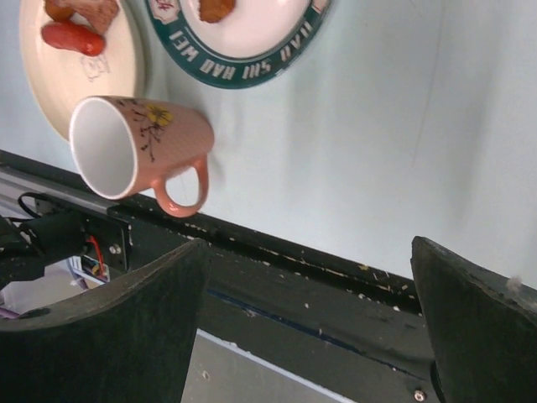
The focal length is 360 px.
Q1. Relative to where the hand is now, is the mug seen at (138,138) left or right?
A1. From what I can see, left.

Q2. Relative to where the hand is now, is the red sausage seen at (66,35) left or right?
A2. From what I can see, left.

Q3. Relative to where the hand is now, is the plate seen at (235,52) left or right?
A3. From what I can see, left.

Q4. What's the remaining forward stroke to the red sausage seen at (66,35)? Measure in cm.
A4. Approx. 29.8 cm.

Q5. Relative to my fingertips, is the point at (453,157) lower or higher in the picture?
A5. In the picture, the point at (453,157) appears higher than the fingertips.

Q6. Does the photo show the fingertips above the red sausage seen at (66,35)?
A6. No.

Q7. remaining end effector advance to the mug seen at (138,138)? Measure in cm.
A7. 12.7 cm.

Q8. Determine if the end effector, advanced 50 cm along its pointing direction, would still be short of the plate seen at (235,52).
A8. No.

